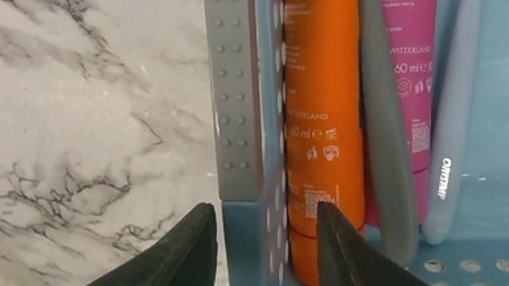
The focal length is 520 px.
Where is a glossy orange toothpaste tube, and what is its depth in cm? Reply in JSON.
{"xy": [322, 77], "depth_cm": 17.5}
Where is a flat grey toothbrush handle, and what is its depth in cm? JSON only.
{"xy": [385, 117], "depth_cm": 18.3}
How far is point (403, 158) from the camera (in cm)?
18.6
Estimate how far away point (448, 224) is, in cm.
22.2
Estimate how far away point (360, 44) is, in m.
0.18
